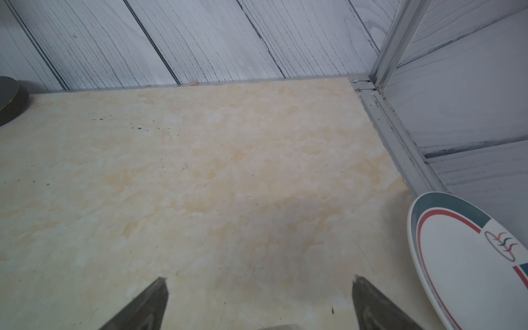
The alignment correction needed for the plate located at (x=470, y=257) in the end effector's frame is 221 millimetres right and 74 millimetres down.
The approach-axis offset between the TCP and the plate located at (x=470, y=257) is 76 millimetres.
